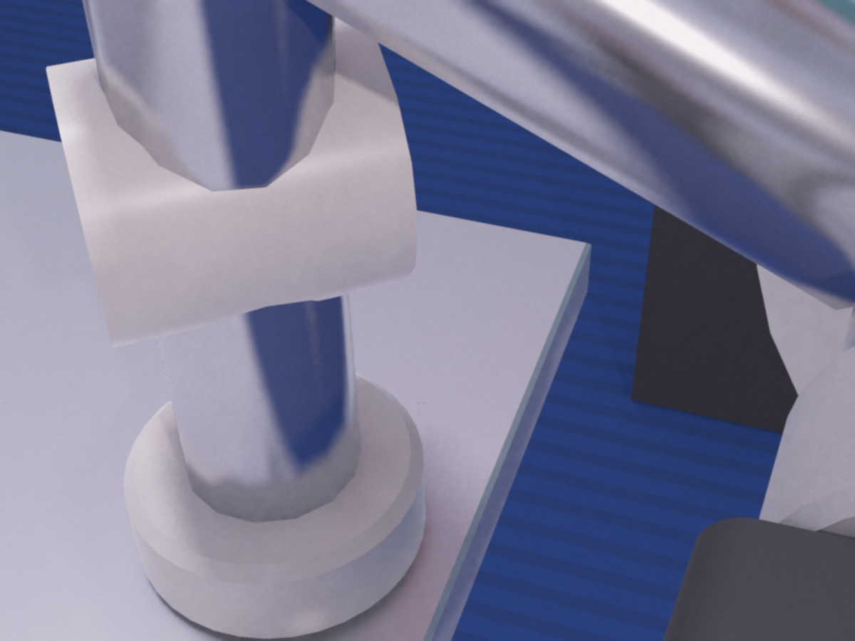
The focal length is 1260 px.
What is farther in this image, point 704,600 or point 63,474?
point 63,474

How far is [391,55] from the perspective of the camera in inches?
82.73

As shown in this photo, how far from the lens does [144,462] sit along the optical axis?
1.314ft

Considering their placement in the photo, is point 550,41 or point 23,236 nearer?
point 550,41

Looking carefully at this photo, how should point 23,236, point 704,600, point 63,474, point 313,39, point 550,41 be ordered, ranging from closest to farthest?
1. point 704,600
2. point 550,41
3. point 313,39
4. point 63,474
5. point 23,236

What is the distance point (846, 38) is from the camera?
0.24 meters

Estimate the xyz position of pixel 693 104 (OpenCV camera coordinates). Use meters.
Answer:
(0.050, -0.041, 0.237)

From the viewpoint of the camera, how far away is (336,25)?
31.8 cm

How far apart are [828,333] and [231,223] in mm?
139

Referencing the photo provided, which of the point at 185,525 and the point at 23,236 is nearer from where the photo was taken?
the point at 185,525

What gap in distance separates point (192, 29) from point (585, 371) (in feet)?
4.25

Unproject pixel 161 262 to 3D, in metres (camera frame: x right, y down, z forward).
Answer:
(-0.063, -0.014, 0.297)

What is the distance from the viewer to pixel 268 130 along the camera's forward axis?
28.5cm

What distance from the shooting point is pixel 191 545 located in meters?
0.38

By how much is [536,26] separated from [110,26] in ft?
0.31

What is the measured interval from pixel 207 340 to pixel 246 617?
9.6 cm

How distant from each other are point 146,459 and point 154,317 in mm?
105

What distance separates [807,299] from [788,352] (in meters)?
0.02

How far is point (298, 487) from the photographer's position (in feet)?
1.23

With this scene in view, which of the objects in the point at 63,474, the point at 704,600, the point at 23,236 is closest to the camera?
the point at 704,600

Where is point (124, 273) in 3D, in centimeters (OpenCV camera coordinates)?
(-7.1, -1.1, 29.6)

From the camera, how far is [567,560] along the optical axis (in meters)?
1.31

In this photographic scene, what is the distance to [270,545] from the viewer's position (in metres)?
0.38
